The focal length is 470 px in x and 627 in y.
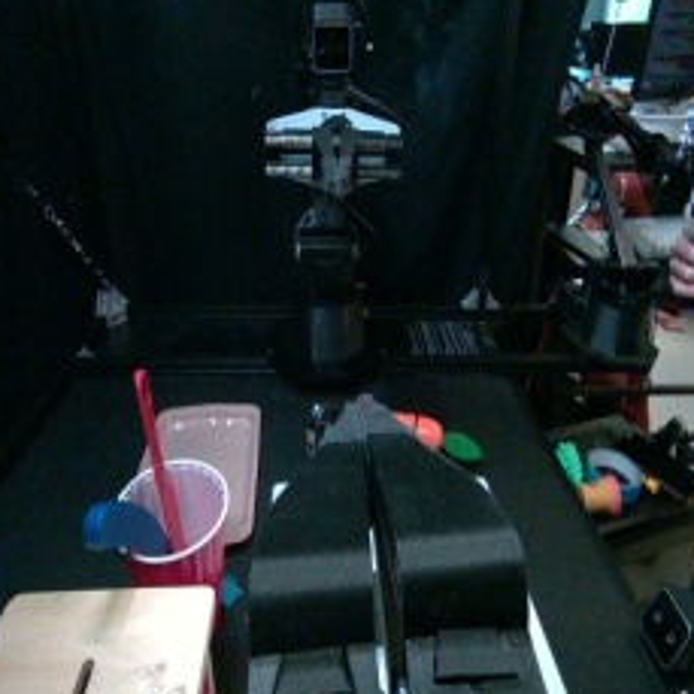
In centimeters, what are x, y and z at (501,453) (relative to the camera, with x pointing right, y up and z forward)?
(16.7, -8.6, 50.3)

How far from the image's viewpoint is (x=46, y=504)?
0.43m

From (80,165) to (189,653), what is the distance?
0.61 m

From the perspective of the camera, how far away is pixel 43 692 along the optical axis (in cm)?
21.5

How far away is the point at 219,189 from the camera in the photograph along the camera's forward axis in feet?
2.36

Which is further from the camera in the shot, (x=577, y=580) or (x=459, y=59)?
(x=459, y=59)

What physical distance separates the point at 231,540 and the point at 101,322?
41.6 cm

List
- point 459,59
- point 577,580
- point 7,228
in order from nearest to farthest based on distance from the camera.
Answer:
1. point 577,580
2. point 7,228
3. point 459,59

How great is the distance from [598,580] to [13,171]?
67.8 centimetres

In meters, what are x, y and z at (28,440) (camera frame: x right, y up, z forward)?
(-0.342, -0.076, 0.500)

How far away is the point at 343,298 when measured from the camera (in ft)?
1.86

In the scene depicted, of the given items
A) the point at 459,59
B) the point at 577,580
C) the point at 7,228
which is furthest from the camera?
the point at 459,59

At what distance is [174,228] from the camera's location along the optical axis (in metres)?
0.73

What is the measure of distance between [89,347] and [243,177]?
0.28 meters

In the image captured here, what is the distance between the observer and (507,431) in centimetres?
53.0

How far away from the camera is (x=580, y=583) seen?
1.256ft

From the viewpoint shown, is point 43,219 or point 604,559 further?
point 43,219

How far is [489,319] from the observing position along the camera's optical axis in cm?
69.3

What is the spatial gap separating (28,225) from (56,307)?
0.273ft

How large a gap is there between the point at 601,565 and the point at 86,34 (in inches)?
31.15

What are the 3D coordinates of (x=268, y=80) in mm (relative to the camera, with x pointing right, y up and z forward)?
(-115, 292, 682)

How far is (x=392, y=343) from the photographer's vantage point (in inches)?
25.17
